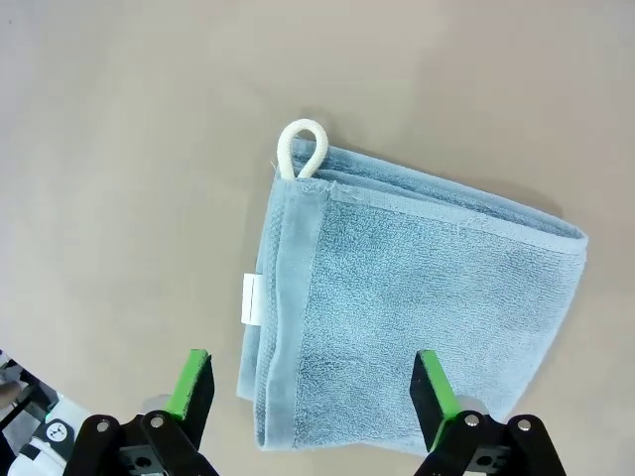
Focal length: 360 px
what is the distance from camera to pixel (155, 190) minus the distance to pixel (560, 199)
Use inches. Leave out the unit. -> 1.7
what is the distance from camera to pixel (543, 357) minus the distance to pixel (586, 121)
Use inches. Leave out the unit. -> 1.8
Work out how far pixel (573, 277) is from the camera's viewpoint. Use inches. Leave out the unit. -> 6.4
Depth reading at pixel (349, 173)? Use inches. Leave out the unit. -> 6.8
please estimate depth for pixel (459, 240)
Use inches. Leave out the unit. -> 6.7
How far are pixel (349, 173) and pixel (155, 190) from each other? Use inches. Leave out the unit. -> 4.6
